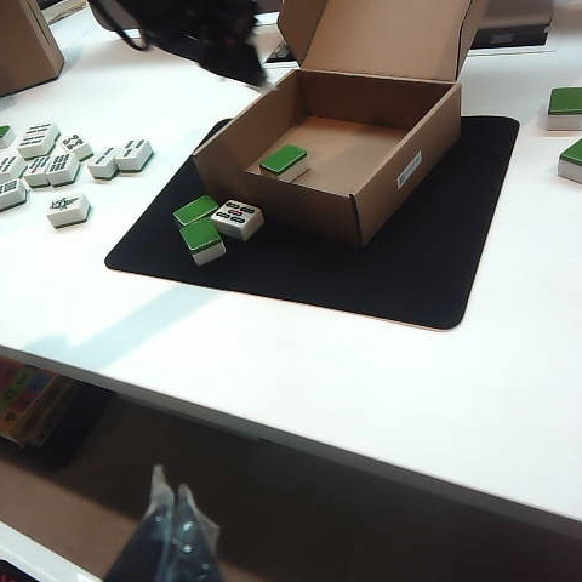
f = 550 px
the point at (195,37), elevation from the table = 19.3 cm.
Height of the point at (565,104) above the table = 2.0 cm.
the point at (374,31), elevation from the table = 8.6 cm.
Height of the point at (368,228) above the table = 1.7 cm.
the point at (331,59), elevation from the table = 6.7 cm.
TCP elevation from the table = 26.1 cm.
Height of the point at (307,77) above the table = 5.4 cm.
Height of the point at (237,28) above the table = 20.4 cm.
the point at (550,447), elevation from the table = 0.0 cm.
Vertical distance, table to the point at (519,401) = 0.0 cm.
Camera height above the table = 34.9 cm.
